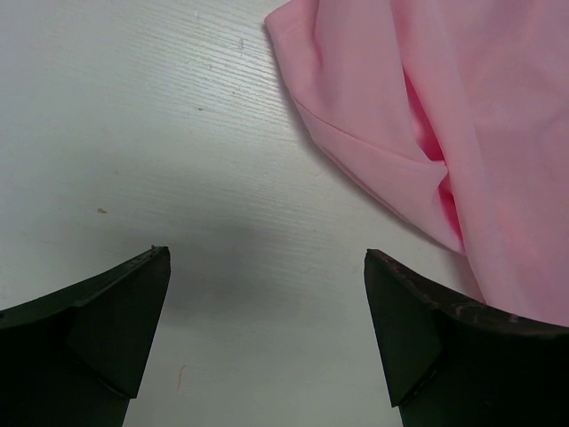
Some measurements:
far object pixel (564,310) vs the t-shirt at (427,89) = pixel (564,310)
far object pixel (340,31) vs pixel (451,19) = pixel (451,19)
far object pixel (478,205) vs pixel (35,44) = pixel (478,205)
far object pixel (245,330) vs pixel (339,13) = pixel (245,330)
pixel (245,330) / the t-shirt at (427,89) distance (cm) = 22.7
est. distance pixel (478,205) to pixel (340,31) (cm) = 16.1
